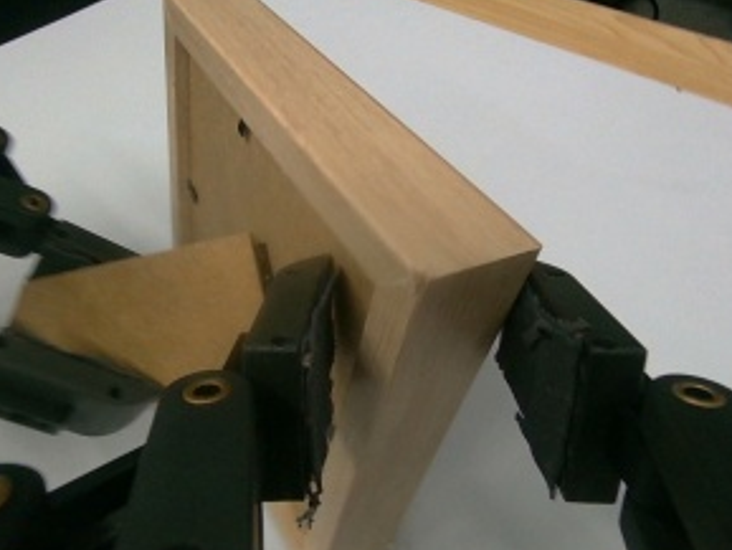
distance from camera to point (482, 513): 16.7 cm
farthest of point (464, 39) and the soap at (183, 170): soap not found
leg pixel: (170, 307)
